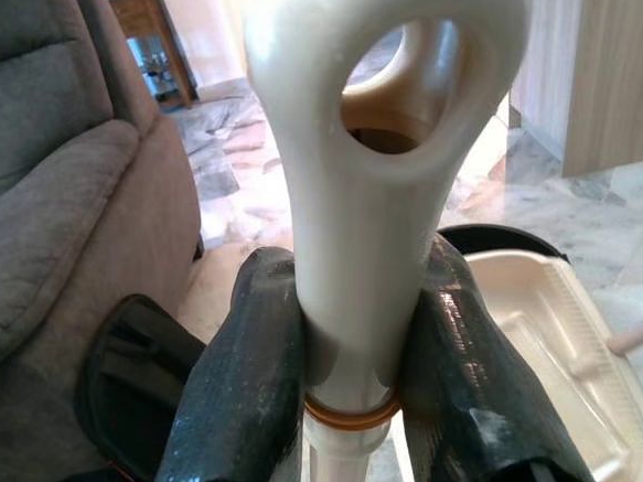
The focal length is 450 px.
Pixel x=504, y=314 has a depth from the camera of 55 cm.
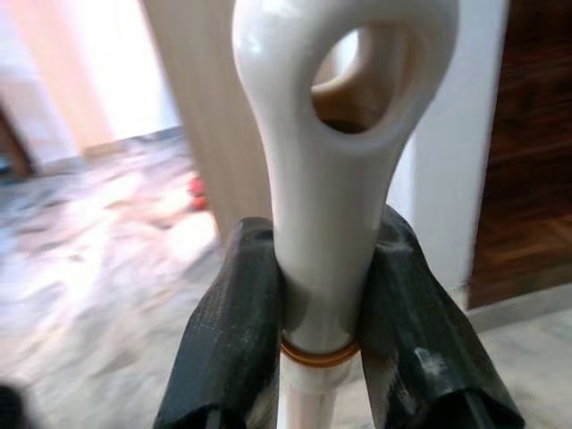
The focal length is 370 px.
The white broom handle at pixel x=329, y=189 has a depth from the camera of 6 cm.
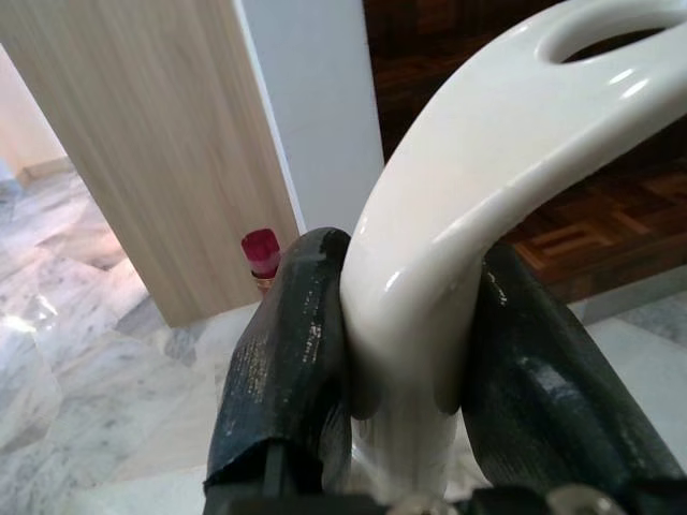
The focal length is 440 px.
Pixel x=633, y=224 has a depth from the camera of 98 cm.
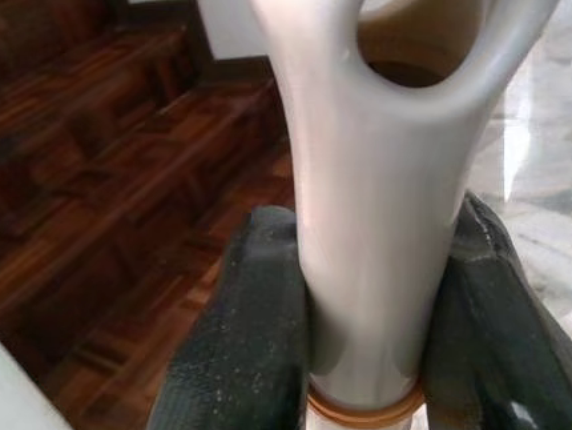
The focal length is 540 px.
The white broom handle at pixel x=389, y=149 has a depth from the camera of 6 cm.
